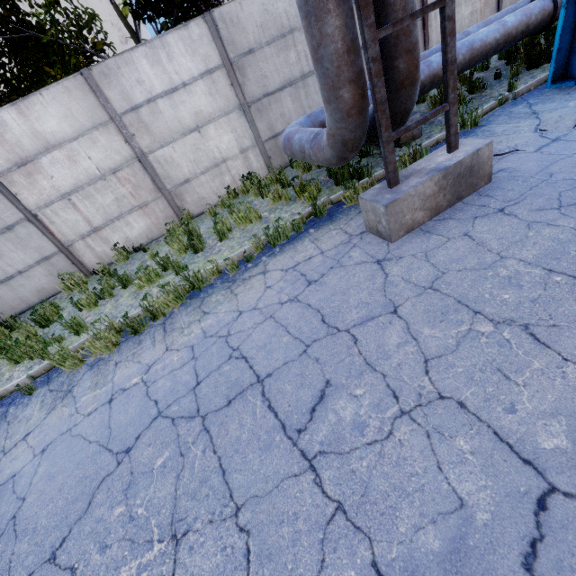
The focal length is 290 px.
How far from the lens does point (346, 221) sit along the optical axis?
482cm

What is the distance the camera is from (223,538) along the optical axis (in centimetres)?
206

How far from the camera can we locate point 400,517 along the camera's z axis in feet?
5.88

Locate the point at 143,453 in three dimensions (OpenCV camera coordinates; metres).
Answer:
(-1.44, 1.64, 2.87)

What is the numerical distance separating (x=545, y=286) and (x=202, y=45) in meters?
8.06

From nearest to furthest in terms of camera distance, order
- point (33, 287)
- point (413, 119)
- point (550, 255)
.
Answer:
point (550, 255) < point (413, 119) < point (33, 287)

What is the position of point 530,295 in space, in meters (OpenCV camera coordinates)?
(2.17, 0.07, 2.57)

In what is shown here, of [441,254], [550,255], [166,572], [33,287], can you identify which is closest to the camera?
[166,572]

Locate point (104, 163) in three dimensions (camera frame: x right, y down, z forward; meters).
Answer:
(-4.36, -2.97, 6.86)

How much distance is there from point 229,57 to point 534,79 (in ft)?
22.7

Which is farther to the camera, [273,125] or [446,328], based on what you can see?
[273,125]

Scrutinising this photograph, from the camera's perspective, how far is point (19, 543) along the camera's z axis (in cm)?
264

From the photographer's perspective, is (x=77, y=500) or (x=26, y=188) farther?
(x=26, y=188)

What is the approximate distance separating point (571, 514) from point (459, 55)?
25.1ft

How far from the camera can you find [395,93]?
152 inches

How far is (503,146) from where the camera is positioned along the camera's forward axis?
4637 millimetres

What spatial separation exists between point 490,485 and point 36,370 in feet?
20.1

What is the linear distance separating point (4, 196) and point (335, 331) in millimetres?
8014

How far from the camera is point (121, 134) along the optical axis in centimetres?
674

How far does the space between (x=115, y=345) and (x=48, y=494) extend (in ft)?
6.61

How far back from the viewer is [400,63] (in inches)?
143

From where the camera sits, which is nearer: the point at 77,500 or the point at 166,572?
the point at 166,572

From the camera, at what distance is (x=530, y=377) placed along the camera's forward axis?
2094 millimetres
